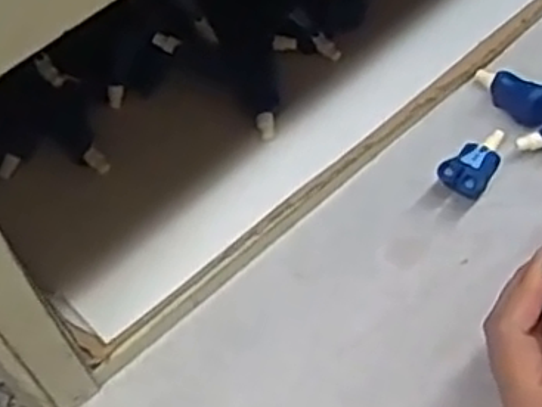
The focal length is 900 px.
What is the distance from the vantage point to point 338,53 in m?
0.521

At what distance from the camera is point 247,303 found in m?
0.462

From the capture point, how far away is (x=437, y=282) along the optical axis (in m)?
0.458

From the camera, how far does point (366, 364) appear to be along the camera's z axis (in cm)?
43.7

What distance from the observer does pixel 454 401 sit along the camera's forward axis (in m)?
0.420

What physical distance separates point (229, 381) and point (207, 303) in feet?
0.150

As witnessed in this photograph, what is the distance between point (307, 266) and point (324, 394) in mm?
71

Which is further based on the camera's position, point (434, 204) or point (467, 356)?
point (434, 204)

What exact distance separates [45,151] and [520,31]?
0.285 m

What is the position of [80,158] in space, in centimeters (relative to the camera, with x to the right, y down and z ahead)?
(-10.4, -2.5, 49.5)

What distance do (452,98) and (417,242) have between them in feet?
0.326

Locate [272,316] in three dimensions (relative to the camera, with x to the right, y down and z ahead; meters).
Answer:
(0.001, 0.057, 0.456)

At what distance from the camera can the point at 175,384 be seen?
44.1cm

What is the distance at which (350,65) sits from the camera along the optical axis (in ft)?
1.746

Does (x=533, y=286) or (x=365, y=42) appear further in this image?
(x=365, y=42)

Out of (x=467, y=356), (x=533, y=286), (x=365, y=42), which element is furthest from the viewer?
(x=365, y=42)

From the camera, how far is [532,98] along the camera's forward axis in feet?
1.623

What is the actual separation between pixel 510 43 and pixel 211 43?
177mm

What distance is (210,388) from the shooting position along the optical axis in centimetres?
43.7

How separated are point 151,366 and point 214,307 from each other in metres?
0.043

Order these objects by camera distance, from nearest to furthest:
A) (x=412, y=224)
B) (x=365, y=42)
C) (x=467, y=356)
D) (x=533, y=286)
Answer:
1. (x=533, y=286)
2. (x=467, y=356)
3. (x=412, y=224)
4. (x=365, y=42)

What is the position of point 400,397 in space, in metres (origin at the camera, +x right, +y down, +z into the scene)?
(0.061, 0.092, 0.425)
